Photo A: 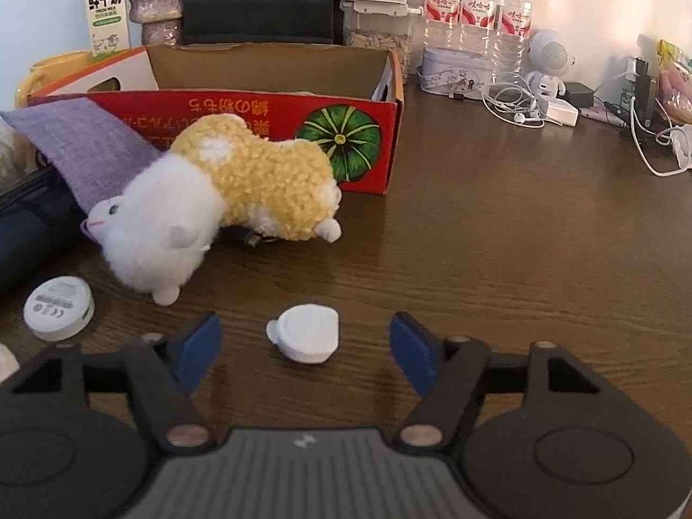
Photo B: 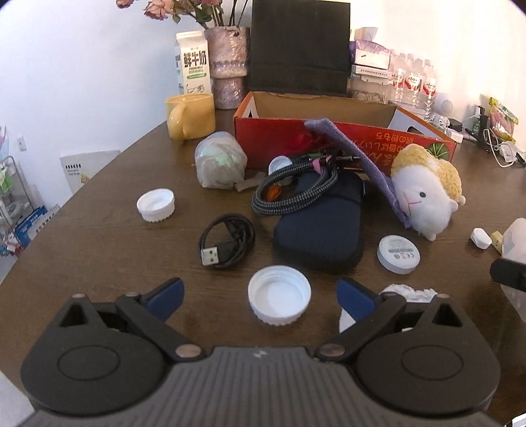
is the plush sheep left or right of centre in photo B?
Right.
